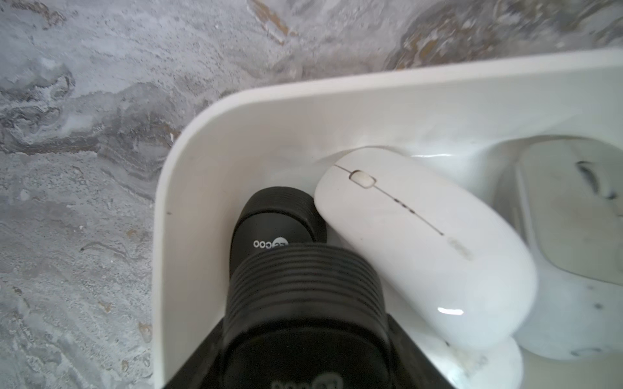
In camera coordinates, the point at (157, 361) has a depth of 9.5 cm.
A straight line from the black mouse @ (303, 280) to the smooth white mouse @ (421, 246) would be 5.8 cm long.
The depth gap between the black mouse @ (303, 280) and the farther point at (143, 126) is 10.7 cm.
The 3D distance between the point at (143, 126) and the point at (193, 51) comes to 6.8 cm.
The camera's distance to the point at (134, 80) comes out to 17.5 cm.
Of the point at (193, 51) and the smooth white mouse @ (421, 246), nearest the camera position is the smooth white mouse @ (421, 246).
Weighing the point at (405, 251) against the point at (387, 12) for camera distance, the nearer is the point at (405, 251).
